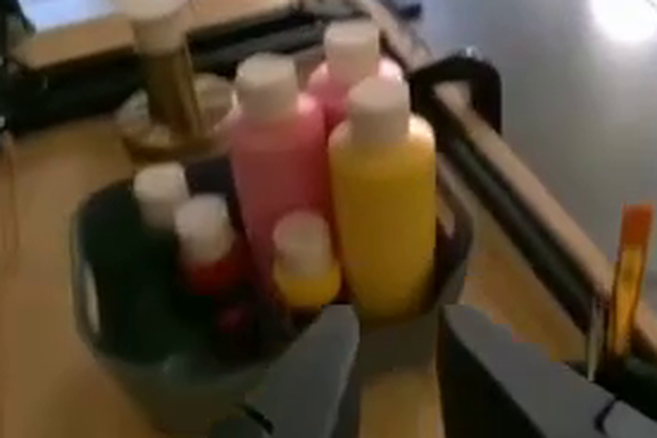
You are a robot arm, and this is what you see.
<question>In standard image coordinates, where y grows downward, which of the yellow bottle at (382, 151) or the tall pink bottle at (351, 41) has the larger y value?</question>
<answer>the yellow bottle</answer>
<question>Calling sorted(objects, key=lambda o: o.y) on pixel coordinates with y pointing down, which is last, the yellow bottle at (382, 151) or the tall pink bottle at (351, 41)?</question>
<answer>the yellow bottle</answer>
